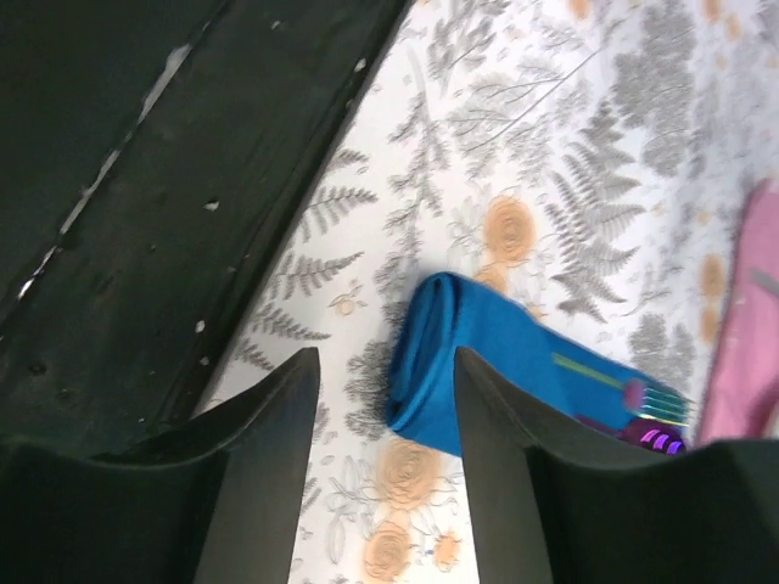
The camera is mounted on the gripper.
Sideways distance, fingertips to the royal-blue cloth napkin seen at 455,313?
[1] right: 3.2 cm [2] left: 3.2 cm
[1] right: 3.2 cm
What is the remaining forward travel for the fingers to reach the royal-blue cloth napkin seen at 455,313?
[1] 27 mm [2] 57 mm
[2] 57 mm
